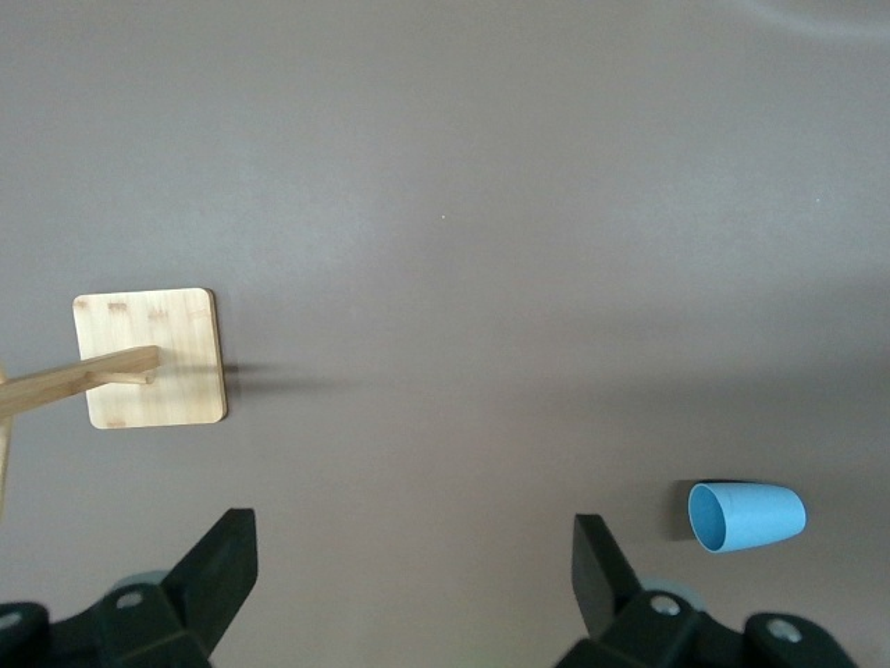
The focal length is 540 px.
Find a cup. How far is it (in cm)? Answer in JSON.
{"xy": [733, 515], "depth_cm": 58.8}
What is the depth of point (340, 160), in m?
0.60
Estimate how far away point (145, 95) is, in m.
0.59
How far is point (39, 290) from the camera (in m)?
0.62
